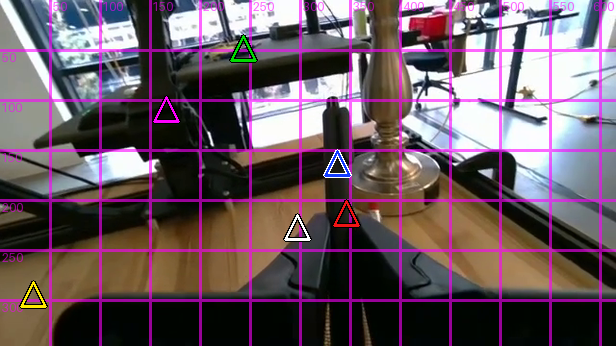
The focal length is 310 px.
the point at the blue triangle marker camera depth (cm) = 11
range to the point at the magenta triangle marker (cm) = 39
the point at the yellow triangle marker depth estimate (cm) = 35
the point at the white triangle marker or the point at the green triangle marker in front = point at the white triangle marker
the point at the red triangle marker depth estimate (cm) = 10
